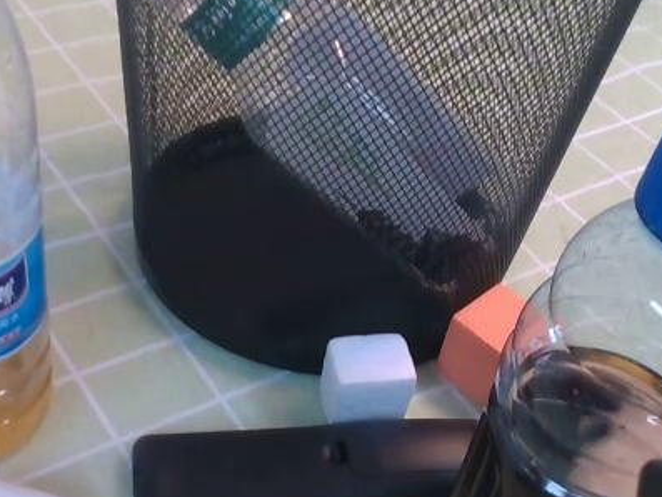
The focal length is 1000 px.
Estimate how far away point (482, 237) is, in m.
0.42
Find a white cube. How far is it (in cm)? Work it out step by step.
Location: (367, 374)
Edges: (320, 380), (416, 374)
Apparent size = √((416 - 320)² + (380 - 374)²) = 96 px
True size ≈ 4.0 cm
Depth = focal length × true size / apparent size = 1000 × 4.0 / 96 = 41.7 cm
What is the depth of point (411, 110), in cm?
34.9
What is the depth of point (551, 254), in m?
0.52
